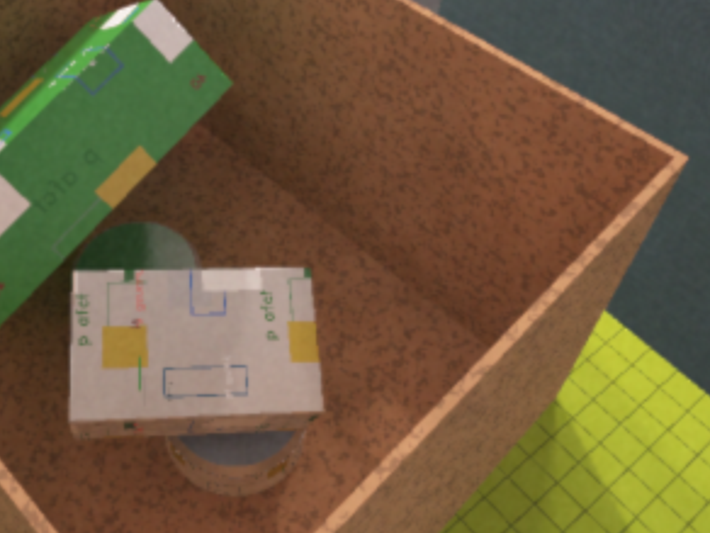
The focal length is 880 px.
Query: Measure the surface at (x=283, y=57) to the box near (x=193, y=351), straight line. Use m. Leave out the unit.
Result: 0.212
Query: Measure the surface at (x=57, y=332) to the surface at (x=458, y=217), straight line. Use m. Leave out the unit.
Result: 0.267
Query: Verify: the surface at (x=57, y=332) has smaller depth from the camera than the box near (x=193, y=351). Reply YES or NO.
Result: NO
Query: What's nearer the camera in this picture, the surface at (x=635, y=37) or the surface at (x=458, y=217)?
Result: surface at (x=458, y=217)
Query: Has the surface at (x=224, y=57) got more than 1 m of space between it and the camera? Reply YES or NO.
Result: NO
